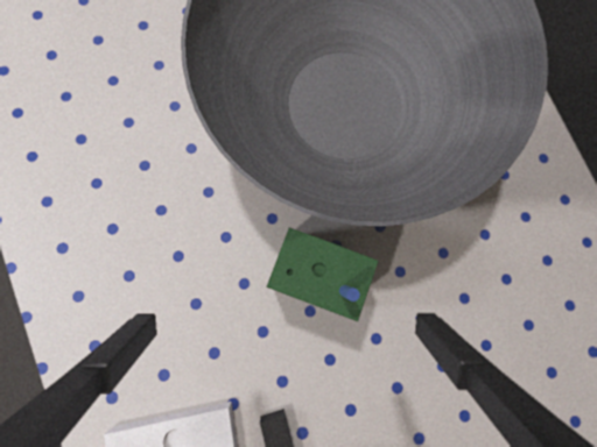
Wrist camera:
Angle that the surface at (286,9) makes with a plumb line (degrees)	47
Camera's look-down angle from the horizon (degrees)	82
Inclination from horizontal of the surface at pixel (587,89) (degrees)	90
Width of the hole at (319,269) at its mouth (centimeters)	0.9
